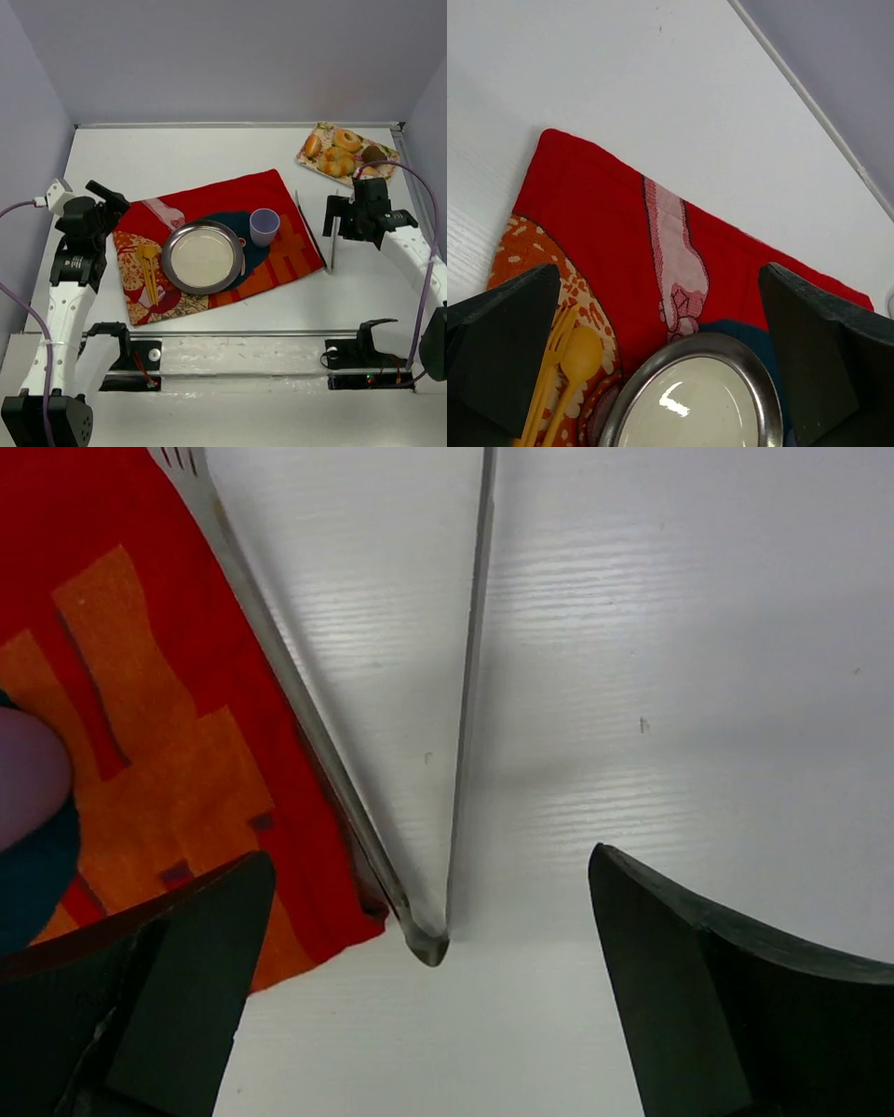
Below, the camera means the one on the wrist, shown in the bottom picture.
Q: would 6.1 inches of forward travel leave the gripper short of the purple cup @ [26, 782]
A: No.
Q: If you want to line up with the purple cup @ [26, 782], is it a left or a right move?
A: Left.
